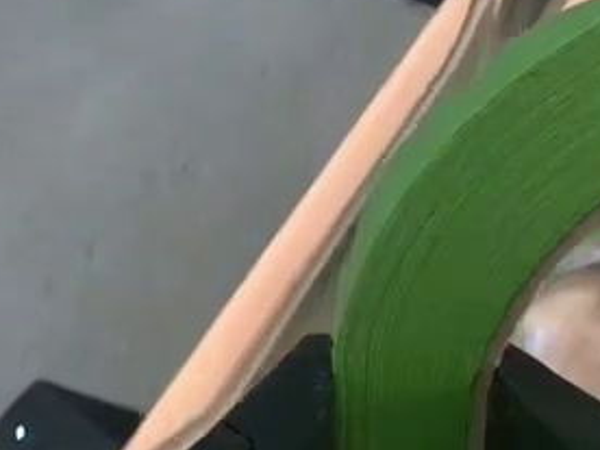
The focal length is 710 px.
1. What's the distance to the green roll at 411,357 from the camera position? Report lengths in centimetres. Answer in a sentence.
Measured from the camera, the green roll at 411,357 is 8.8 centimeters away.
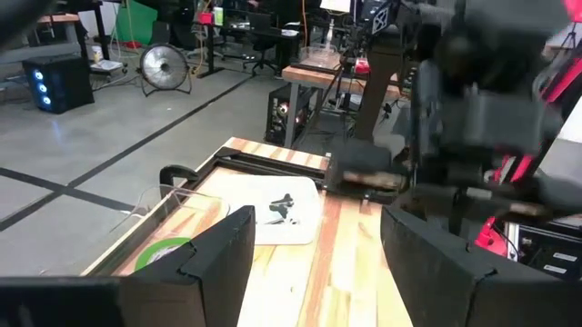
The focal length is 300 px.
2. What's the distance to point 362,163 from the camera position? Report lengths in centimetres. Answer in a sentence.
Measured from the camera, point 362,163 is 22.1 centimeters away.
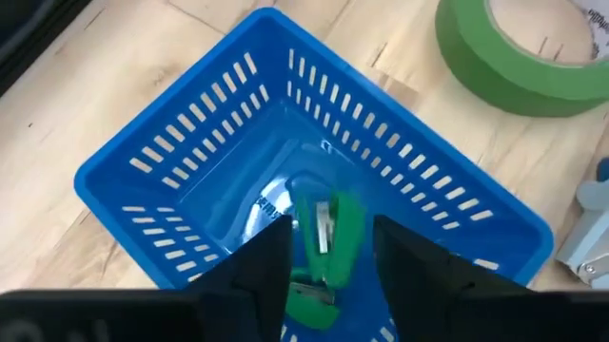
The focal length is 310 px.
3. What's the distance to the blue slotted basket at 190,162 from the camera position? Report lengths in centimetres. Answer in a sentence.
Measured from the camera, the blue slotted basket at 190,162 is 16.1 centimeters away.
